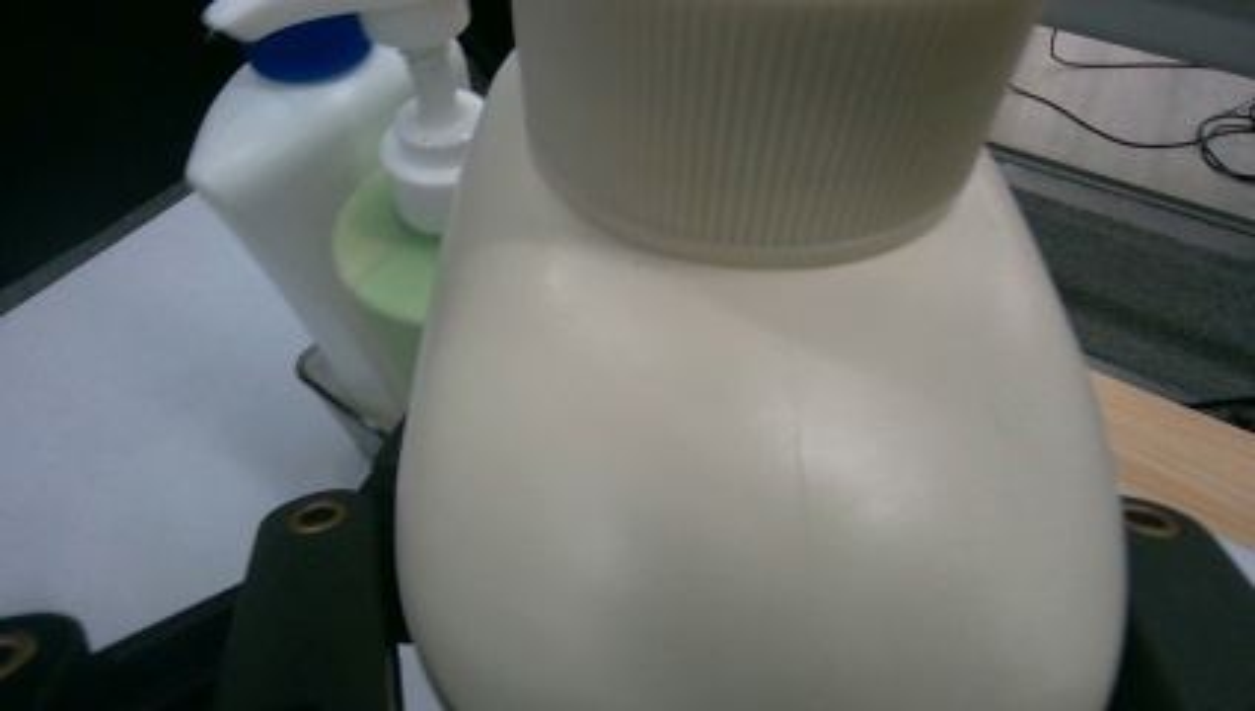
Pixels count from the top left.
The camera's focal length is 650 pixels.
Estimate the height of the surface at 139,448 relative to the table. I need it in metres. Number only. 0.000
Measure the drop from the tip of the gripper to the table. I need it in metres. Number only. 0.226
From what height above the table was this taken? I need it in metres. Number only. 0.321
